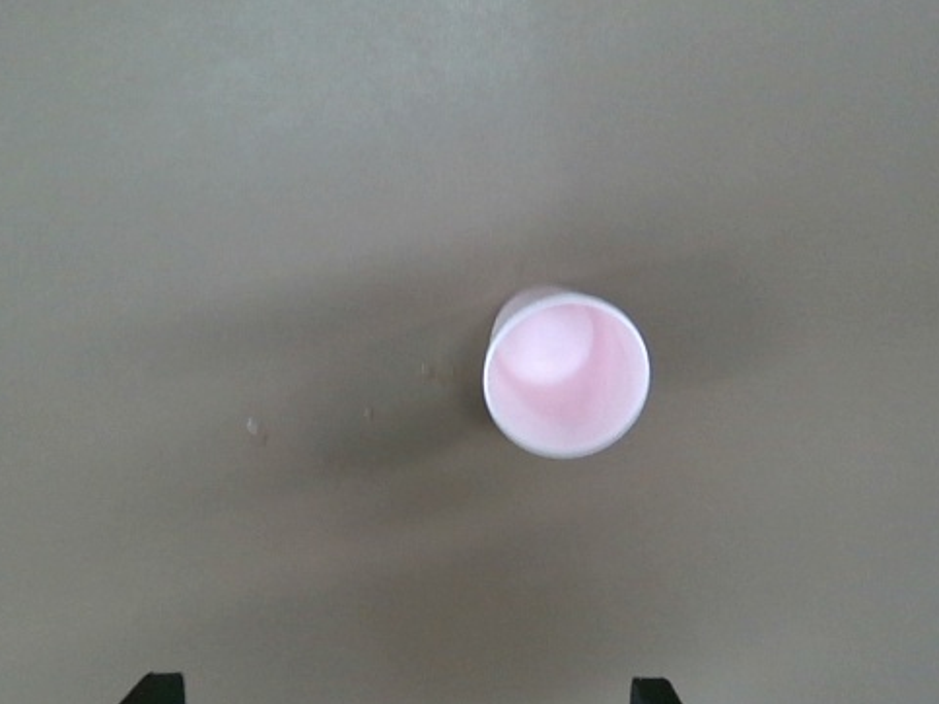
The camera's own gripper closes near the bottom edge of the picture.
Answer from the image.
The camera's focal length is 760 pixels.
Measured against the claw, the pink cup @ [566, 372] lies right.
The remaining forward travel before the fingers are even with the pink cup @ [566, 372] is 10.3 inches.
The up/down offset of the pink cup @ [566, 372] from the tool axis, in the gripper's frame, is 2.4 inches up.
